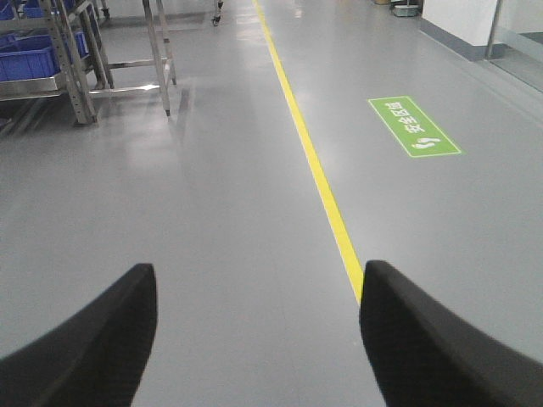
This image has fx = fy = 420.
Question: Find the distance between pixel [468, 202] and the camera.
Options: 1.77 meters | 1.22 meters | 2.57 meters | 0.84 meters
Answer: 1.77 meters

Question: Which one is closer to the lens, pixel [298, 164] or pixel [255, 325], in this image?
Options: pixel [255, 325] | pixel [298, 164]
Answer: pixel [255, 325]

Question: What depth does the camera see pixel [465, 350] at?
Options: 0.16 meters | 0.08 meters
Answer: 0.08 meters

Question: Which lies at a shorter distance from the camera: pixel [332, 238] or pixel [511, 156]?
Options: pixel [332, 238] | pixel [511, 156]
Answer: pixel [332, 238]

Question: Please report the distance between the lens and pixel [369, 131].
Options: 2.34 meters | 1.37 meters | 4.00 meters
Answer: 2.34 meters

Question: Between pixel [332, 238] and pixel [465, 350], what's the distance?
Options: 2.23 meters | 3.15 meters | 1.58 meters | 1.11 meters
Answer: 1.58 meters

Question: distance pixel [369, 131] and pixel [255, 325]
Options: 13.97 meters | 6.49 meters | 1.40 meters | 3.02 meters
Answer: 1.40 meters

